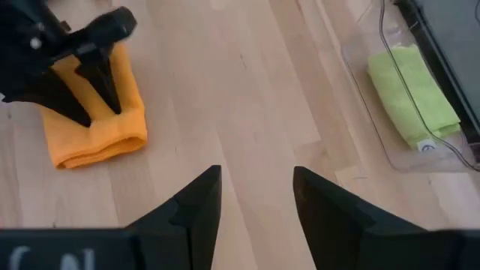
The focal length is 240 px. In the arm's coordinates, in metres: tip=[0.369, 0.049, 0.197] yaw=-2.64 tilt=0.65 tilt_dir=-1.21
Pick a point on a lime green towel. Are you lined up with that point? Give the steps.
Lime green towel: at (436, 109)
Going straight down, the gripper lands at: (231, 196)
Gap right in the image ≈ 0.272 m
Gap up in the image ≈ 0.115 m
Image right, in the arm's axes = (cos(yaw), sin(yaw)) = (cos(-2.64), sin(-2.64)) = (-0.877, -0.481)
Image up, in the arm's axes = (-sin(yaw), cos(yaw)) = (0.481, -0.877)
Move = gap right × image right + gap up × image up = 0.272 × (-0.877, -0.481) + 0.115 × (0.481, -0.877) = (-0.183, -0.232) m
Goal = tip + move = (0.369, 0.049) + (-0.183, -0.232) = (0.186, -0.183) m
Length of the move = √((-0.183)² + (-0.232)²) = 0.295 m
Lined up (within 0.02 m)? 0.295 ≥ 0.02, so no
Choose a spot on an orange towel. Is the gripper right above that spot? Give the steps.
Orange towel: at (82, 145)
Going straight down, the gripper lands at: (231, 196)
Gap right in the image ≈ -0.170 m
Gap up in the image ≈ 0.052 m
Image right, in the arm's axes = (cos(yaw), sin(yaw)) = (cos(-2.64), sin(-2.64)) = (-0.877, -0.481)
Image up, in the arm's axes = (-sin(yaw), cos(yaw)) = (0.481, -0.877)
Move = gap right × image right + gap up × image up = -0.170 × (-0.877, -0.481) + 0.052 × (0.481, -0.877) = (0.174, 0.036) m
Goal = tip + move = (0.369, 0.049) + (0.174, 0.036) = (0.543, 0.085) m
Length of the move = √(0.174² + 0.036²) = 0.178 m
Lined up (within 0.02 m)? 0.178 ≥ 0.02, so no
